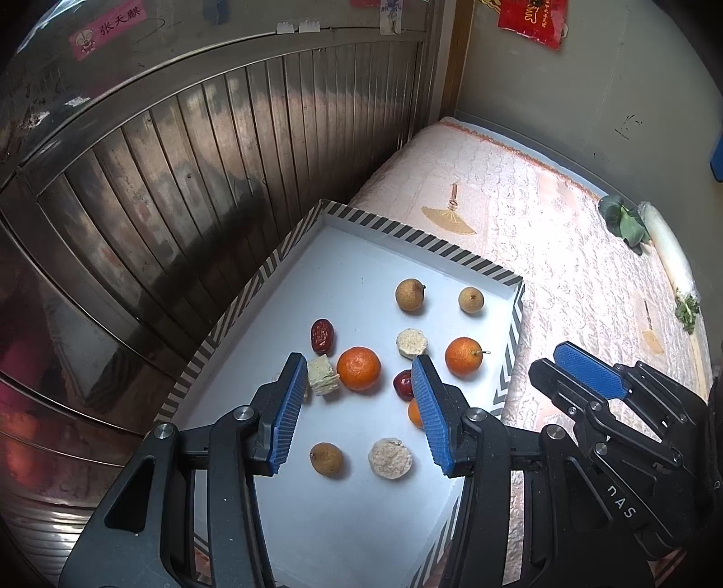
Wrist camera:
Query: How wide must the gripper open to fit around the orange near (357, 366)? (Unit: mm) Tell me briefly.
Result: The orange near (357, 366): about 32 millimeters.
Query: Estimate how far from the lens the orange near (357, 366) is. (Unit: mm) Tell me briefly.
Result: It's about 197 millimeters away.
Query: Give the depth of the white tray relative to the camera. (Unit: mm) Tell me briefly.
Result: The white tray sits about 152 millimeters away.
